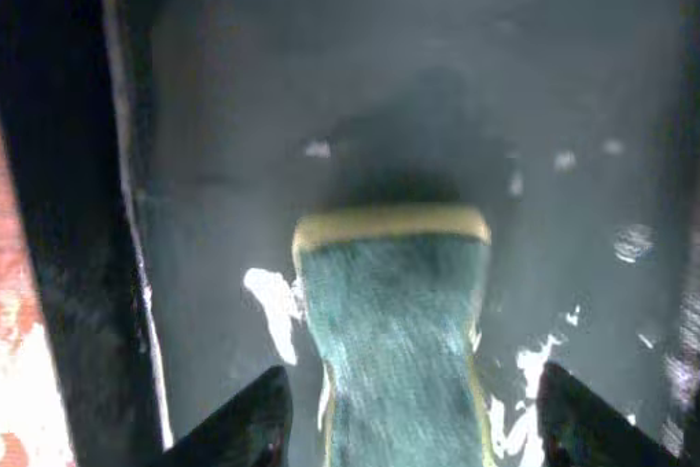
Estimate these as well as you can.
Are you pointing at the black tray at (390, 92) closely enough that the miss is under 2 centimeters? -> Nope
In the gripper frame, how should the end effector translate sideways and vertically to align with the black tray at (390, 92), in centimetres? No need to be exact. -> left 1, up 5
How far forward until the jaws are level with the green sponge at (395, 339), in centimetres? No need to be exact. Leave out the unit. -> 2
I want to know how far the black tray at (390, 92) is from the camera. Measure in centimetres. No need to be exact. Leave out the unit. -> 13
